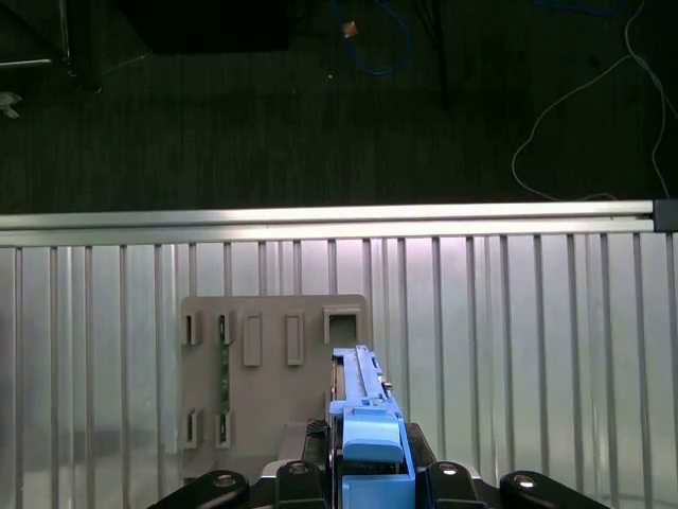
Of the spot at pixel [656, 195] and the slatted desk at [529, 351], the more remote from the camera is the spot at pixel [656, 195].
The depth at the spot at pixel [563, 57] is 131.9cm.
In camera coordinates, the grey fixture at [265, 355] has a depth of 46.3cm.
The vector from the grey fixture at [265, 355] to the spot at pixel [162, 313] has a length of 12.7cm.
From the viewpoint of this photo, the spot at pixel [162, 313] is 47.2cm away.
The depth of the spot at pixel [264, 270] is 47.5cm.
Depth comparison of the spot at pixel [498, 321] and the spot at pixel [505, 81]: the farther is the spot at pixel [505, 81].
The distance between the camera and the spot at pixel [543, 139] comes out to 130.2cm.
